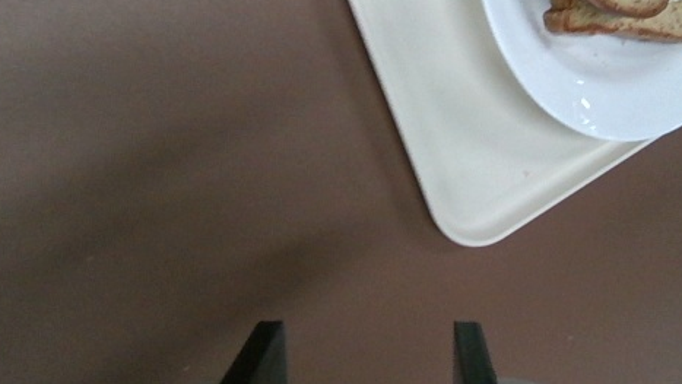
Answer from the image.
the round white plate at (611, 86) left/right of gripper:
right
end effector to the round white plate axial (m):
0.183
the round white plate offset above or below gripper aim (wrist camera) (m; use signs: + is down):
-0.076
